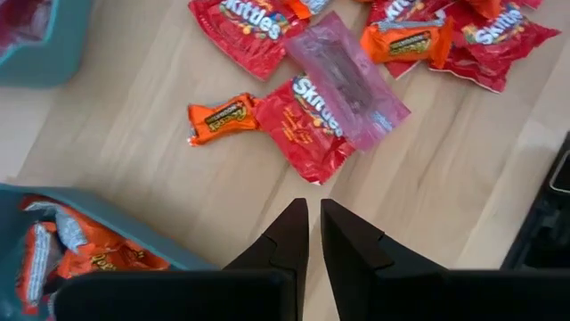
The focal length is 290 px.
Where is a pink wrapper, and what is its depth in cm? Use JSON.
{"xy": [369, 111], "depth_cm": 24.3}
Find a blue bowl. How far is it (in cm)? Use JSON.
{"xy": [40, 63], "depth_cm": 17.8}
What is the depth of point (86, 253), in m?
0.184
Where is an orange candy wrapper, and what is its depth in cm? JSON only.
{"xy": [216, 121], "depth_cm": 22.2}
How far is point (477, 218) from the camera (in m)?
0.270
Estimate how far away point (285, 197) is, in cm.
25.0
